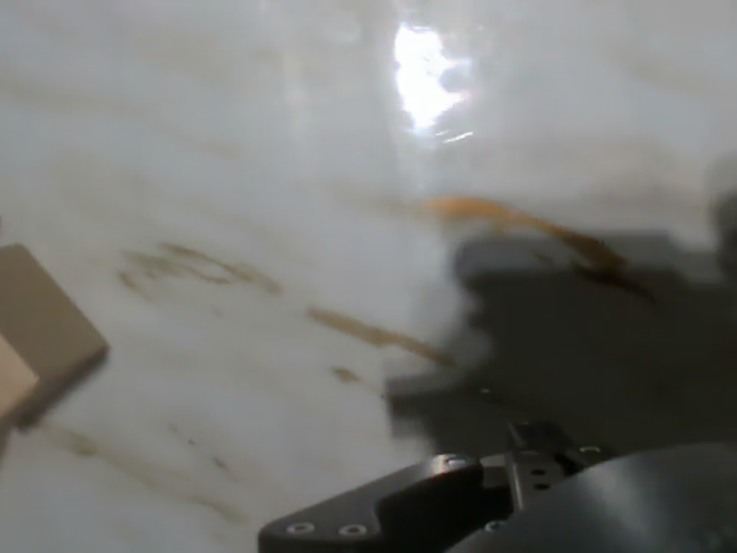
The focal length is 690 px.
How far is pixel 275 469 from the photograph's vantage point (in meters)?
0.34

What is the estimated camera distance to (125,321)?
335 millimetres

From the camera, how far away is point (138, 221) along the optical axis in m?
0.33

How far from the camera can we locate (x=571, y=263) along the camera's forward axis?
0.31 m

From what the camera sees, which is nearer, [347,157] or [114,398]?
[347,157]

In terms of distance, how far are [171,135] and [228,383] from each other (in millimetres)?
116

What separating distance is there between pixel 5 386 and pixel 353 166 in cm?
16.6

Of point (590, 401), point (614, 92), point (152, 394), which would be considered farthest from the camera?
point (152, 394)

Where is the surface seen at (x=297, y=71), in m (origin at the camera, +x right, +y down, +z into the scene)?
(-0.031, -0.090, 0.307)

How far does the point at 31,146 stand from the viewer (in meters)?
0.33

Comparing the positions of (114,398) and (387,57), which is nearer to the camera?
(387,57)

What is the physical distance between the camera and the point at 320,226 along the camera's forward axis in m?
0.32

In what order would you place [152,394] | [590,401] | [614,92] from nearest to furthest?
[614,92] → [590,401] → [152,394]

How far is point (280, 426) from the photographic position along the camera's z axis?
1.099ft

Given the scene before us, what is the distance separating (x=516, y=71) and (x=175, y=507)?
0.856 ft

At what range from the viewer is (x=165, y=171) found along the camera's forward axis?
32.1 cm

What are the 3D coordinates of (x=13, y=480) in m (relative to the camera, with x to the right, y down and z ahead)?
(-0.174, 0.100, 0.354)

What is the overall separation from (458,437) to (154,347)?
0.490ft

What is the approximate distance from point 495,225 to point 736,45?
12.5 cm

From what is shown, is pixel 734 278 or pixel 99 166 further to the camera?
pixel 99 166

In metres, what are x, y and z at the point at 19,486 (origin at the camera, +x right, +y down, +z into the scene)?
(-0.171, 0.103, 0.355)

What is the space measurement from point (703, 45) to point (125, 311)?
0.930 feet

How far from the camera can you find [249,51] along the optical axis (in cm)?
30.8
